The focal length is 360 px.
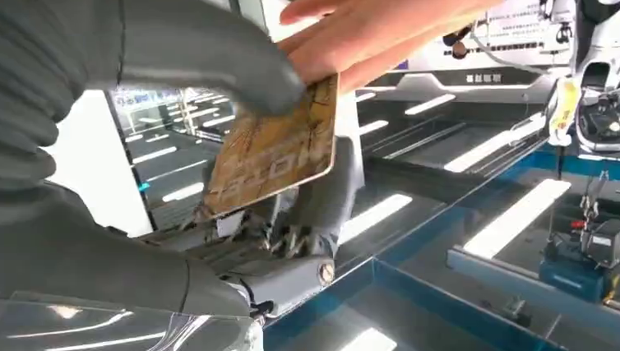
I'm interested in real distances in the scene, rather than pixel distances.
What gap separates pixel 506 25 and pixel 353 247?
406.6 centimetres

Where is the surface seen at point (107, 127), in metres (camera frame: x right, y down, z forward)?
(-1.539, -0.362, 2.656)

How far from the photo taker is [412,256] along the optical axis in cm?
267.1

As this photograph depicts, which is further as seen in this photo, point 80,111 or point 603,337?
point 80,111

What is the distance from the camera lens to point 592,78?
4.503 feet

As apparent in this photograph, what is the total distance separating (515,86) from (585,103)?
4.033 m

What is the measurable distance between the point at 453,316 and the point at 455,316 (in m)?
0.017

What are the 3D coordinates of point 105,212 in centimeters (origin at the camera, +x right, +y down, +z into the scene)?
(-159.6, 29.0, 271.8)

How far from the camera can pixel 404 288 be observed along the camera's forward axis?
223.3 cm

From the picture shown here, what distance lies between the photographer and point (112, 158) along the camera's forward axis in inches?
106.57

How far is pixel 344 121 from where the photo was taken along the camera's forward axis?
145.41 inches

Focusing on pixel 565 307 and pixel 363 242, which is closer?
pixel 565 307

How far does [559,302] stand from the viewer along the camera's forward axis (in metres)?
1.882

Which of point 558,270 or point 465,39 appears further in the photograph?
point 465,39

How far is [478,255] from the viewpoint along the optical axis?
2.298 m

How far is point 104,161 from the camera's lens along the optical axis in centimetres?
266.8

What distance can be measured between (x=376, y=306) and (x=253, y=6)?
2.558 m
